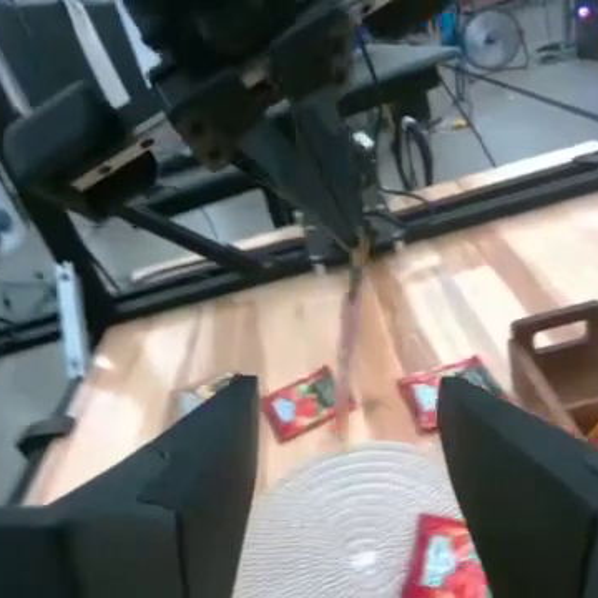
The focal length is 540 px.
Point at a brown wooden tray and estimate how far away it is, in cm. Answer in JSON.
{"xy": [573, 374], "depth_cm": 41.6}
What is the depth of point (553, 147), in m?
3.045
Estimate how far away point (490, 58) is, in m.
4.826
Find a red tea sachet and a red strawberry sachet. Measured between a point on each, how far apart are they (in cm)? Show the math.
Red tea sachet: at (298, 406), depth ≈ 49.1 cm
Red strawberry sachet: at (419, 387), depth ≈ 46.0 cm
Offset in the image plane ≈ 10.6 cm
Depth offset = 49.1 - 46.0 = 3.1 cm
Distance = √(offset in the image plane² + depth offset²) = √(10.6² + 3.1²) = 11.0 cm
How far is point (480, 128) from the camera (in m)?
3.679
